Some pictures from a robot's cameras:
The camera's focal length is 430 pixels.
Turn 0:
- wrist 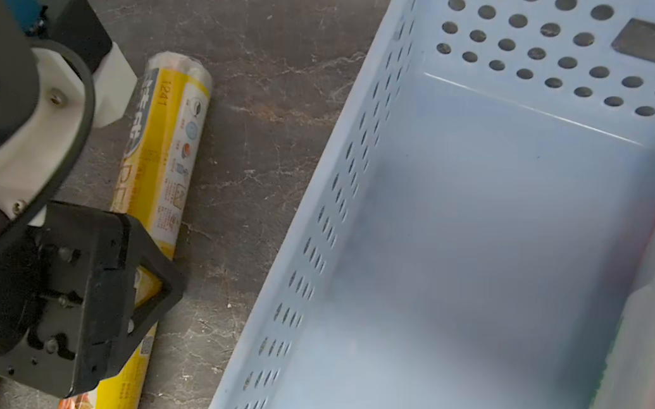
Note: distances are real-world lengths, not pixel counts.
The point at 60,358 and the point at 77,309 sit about 1.8 cm from each other.
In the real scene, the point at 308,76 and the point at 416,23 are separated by 8.2 cm, point to point.
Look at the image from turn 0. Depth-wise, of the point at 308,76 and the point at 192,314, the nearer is the point at 192,314.
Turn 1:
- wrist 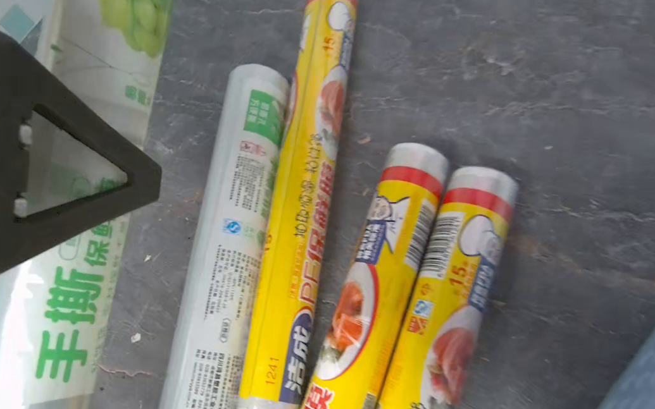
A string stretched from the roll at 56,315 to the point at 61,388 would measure 2.8 cm.
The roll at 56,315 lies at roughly 15.7 cm from the camera.
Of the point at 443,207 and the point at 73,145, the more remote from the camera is the point at 443,207.
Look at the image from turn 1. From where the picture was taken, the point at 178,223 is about 33.7 cm away.
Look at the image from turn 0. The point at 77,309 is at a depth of 14.5 cm.
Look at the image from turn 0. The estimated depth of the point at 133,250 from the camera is 16.9 cm.
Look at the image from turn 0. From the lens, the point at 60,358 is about 14.1 cm away.
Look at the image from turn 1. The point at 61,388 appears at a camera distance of 15.6 cm.
